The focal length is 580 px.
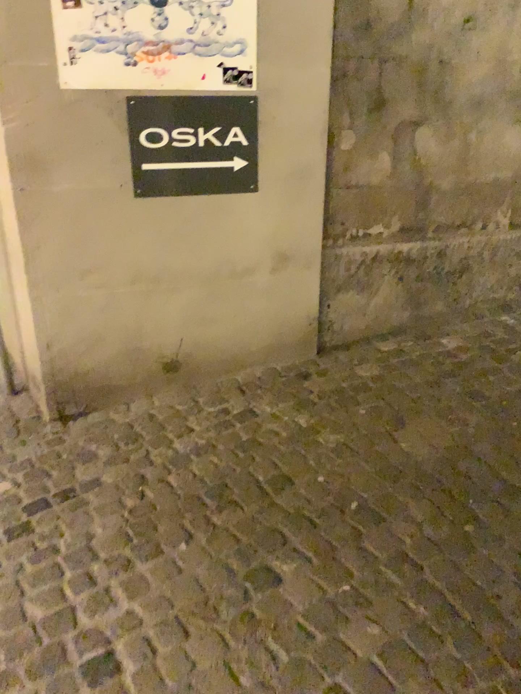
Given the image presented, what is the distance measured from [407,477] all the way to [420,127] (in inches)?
69.3

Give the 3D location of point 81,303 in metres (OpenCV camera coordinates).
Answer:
(-0.79, -0.16, 2.58)

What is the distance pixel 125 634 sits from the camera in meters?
1.55

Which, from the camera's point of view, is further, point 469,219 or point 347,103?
point 469,219

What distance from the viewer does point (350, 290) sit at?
121 inches

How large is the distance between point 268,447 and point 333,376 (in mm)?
659

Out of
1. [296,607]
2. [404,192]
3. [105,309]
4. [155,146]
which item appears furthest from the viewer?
[404,192]

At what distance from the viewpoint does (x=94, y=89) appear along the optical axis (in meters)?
2.27

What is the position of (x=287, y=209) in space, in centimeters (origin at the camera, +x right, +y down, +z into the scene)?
(13, -62, 272)

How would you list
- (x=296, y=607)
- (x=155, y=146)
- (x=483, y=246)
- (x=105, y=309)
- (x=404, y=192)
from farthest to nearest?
1. (x=483, y=246)
2. (x=404, y=192)
3. (x=105, y=309)
4. (x=155, y=146)
5. (x=296, y=607)

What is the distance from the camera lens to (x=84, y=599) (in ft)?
5.49

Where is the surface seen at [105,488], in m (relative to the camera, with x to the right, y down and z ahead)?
(-0.58, 0.56, 2.18)

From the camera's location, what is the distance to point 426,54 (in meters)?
2.75

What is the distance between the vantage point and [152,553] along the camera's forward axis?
1.84 metres

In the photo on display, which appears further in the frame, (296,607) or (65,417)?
(65,417)

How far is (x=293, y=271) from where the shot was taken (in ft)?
9.36

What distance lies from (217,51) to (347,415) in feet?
5.34

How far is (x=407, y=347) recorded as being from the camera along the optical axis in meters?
3.11

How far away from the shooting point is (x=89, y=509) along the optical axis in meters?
2.07

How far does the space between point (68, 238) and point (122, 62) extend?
737 millimetres

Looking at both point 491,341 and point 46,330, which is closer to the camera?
point 46,330

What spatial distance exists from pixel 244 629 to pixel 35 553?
2.50ft

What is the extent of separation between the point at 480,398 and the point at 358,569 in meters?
1.21
